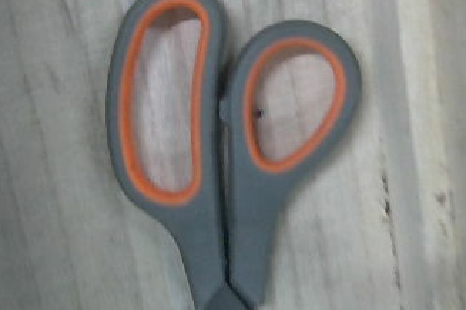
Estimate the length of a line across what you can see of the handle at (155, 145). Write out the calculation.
True span: about 3.4 cm
Edge pixels: (109, 145), (217, 145)
Apparent span = 217 - 109 = 108 px
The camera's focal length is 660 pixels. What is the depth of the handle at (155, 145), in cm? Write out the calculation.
Distance = focal length * true span / apparent span = 660 * 3.4 / 108 = 20.8 cm
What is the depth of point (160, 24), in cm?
21.0
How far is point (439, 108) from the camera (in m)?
0.174
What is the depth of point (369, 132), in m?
0.215
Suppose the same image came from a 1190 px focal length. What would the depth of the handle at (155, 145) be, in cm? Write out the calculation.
Distance = focal length * true span / apparent span = 1190 * 3.4 / 108 = 37.5 cm
